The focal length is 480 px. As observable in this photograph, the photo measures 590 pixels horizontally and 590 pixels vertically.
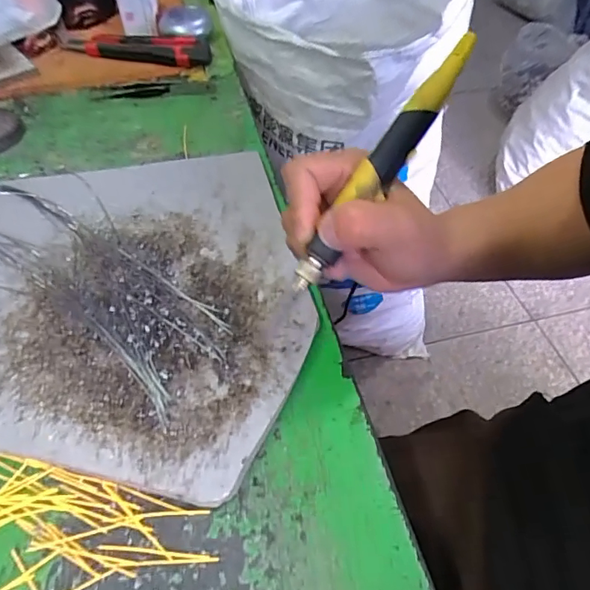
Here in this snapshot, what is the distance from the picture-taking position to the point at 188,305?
0.311m

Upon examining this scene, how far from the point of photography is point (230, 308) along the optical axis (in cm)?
31.0

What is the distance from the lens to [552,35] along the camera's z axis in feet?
5.433

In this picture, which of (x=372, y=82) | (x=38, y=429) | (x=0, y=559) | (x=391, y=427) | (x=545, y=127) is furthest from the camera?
(x=545, y=127)

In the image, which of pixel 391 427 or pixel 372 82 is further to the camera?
pixel 391 427

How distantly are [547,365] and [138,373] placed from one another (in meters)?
1.088

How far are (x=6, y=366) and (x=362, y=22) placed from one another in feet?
2.464

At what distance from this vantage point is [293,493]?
0.250 m

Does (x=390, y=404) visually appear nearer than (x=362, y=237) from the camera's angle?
No

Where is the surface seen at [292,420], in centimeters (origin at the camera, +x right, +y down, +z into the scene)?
(-0.1, 7.2, 27.5)

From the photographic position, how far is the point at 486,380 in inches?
42.73

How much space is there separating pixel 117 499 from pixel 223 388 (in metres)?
0.077

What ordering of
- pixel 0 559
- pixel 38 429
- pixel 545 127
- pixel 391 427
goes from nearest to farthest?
pixel 0 559 < pixel 38 429 < pixel 391 427 < pixel 545 127

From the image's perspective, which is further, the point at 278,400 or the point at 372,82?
the point at 372,82

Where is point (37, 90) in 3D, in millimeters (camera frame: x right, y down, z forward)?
(-272, -217, 509)

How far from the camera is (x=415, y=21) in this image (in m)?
0.763

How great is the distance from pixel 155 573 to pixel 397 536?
11.7 centimetres

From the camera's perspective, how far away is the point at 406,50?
0.464 m

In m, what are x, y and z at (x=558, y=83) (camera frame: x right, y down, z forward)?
(0.706, -0.566, 1.292)

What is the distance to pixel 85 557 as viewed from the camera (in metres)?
0.228

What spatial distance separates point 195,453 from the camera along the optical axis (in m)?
0.251

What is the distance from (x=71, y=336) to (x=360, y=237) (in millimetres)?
188

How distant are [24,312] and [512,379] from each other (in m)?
1.044
